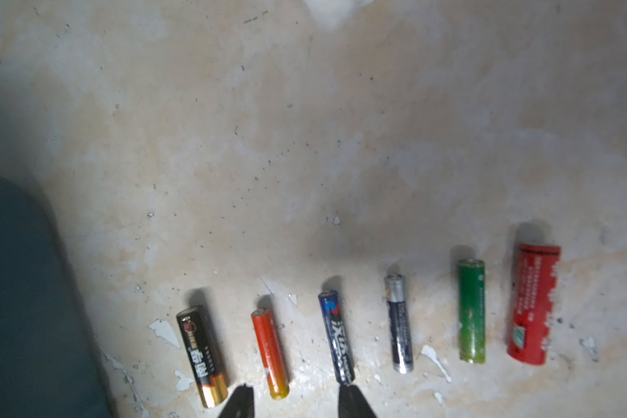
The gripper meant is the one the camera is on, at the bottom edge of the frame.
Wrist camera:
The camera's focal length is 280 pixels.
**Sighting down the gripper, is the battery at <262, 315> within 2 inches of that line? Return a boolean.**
True

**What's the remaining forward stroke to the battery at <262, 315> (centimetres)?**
4.9 centimetres

